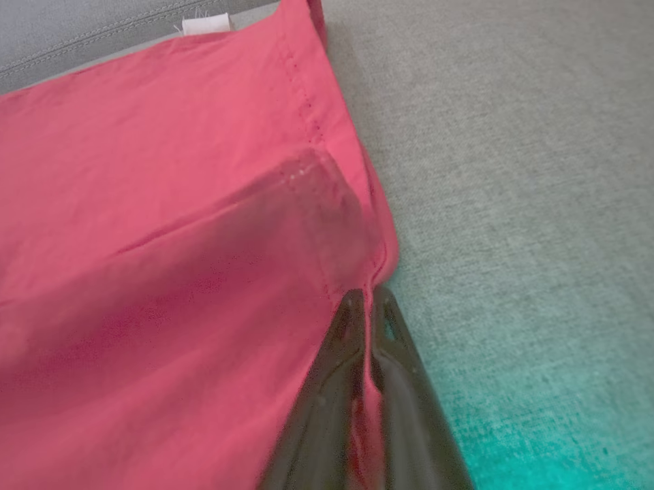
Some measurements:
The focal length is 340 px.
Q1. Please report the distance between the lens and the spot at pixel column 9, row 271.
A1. From where the picture was taken, the spot at pixel column 9, row 271 is about 5.1 inches away.

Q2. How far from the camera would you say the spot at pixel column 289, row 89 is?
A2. The camera is separated from the spot at pixel column 289, row 89 by 5.6 inches.

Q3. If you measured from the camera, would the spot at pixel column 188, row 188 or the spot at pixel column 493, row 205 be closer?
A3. Comparing the spot at pixel column 188, row 188 with the spot at pixel column 493, row 205, the nearer to the camera is the spot at pixel column 493, row 205.

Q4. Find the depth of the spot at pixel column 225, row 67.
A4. The z-distance from the camera to the spot at pixel column 225, row 67 is 7.0 inches.

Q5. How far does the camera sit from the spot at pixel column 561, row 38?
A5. From the lens, the spot at pixel column 561, row 38 is about 5.9 inches away.

